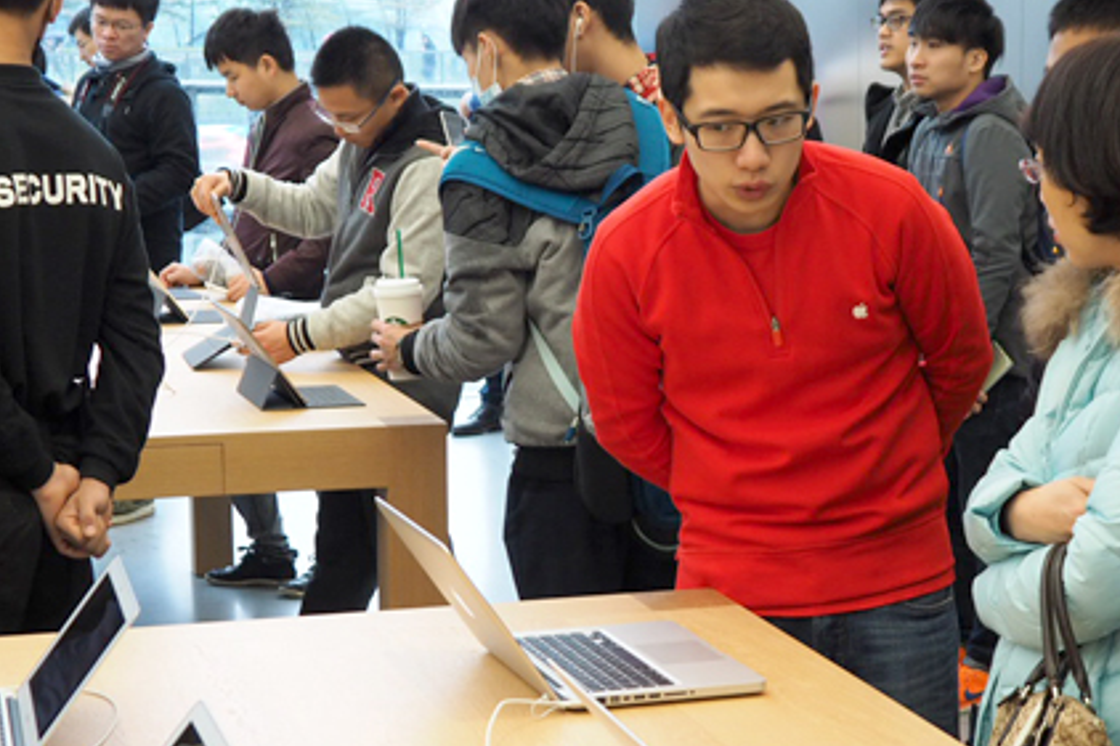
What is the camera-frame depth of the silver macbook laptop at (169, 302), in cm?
493.8
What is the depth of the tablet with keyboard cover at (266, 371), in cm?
353.1
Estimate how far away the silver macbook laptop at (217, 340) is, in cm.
409.4
